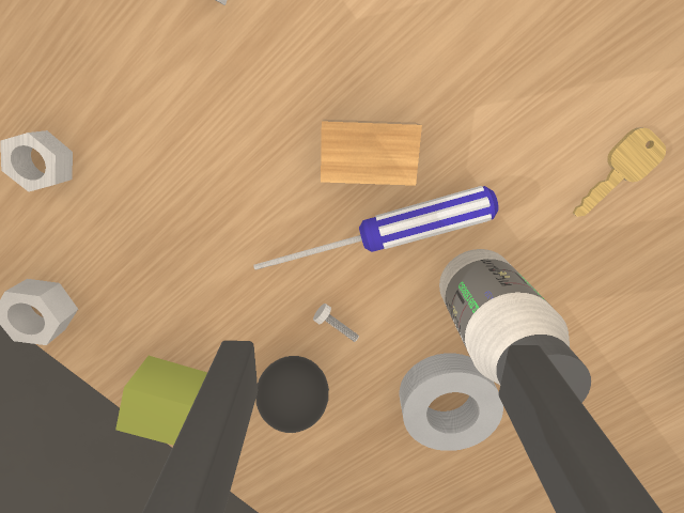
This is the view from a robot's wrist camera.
Input: What's the distance between the bottle @ 506,316 and the bolt @ 333,322?
1. 10.1 centimeters
2. 4.6 centimeters
Output: 1
Input: Would you say the key @ 625,165 is behind the bottle @ 506,316, depth-wise, from the camera's view?
1. Yes
2. No
Output: 1
Input: Let me know whether the ball @ 292,394 is farther from the camera than 40 centimeters.
1. Yes
2. No
Output: 2
Input: Of the block @ 370,152 and the bolt @ 333,322, which one is farther from the camera?
1. the bolt
2. the block
Output: 1
Input: Which has the larger distance to the camera, the spot at pixel 104,329 or the spot at pixel 576,208?
1. the spot at pixel 576,208
2. the spot at pixel 104,329
Output: 2
Input: For this image, determine the depth of the screwdriver @ 415,222.
1. 36.6 centimeters
2. 20.0 centimeters
3. 10.9 centimeters
Output: 2
Input: Which is the more distant of the spot at pixel 75,172 and the spot at pixel 606,389?
1. the spot at pixel 75,172
2. the spot at pixel 606,389
Output: 2
